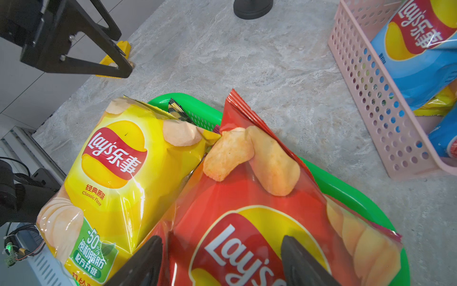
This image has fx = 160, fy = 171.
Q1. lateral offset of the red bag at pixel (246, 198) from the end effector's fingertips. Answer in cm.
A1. right by 1.4 cm

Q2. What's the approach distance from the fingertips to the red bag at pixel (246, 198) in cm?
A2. 1.2 cm

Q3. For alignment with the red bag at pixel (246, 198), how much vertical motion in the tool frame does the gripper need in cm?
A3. up by 2.1 cm

